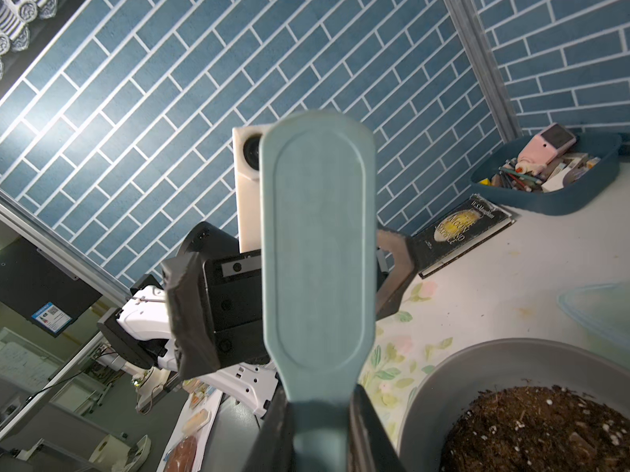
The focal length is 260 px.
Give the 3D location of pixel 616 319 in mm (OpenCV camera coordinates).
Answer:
(402, 104, 354)

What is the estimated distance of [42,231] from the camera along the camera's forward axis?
0.64 metres

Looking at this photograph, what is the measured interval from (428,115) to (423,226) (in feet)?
0.90

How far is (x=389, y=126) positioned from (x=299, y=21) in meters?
0.29

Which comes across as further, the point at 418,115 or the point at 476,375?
the point at 418,115

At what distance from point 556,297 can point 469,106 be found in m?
0.46

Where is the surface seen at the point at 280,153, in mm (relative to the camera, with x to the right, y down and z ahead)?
(-9, -20, 70)

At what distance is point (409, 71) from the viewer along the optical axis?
2.073ft

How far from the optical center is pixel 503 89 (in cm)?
66.3

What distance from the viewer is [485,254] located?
56.7 cm

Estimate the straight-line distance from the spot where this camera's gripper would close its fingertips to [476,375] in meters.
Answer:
0.28

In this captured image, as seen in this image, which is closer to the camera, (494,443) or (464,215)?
(494,443)

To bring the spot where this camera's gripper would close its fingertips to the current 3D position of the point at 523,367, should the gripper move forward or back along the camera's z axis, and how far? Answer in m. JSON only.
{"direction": "forward", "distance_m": 0.178}

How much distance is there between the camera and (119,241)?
67.0cm

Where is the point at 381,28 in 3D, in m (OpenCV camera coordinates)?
(0.146, -0.427, 0.600)

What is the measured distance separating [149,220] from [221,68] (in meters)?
0.38

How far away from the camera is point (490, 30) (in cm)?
65.3

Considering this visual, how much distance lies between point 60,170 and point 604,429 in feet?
3.16

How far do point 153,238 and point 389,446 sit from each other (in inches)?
29.54

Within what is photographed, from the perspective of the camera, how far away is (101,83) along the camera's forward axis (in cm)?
55.5

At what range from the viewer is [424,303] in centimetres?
57.7

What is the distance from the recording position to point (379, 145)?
2.223 ft

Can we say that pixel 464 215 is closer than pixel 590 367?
No

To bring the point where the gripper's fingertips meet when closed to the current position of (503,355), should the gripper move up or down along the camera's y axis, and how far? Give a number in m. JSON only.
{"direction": "down", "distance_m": 0.063}

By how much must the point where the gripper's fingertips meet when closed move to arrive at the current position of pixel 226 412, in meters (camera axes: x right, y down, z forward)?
(-0.254, 0.422, 0.653)

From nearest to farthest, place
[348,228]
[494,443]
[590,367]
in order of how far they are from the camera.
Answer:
[348,228]
[590,367]
[494,443]

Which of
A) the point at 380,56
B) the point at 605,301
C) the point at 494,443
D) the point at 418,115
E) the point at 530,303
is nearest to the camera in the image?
the point at 494,443
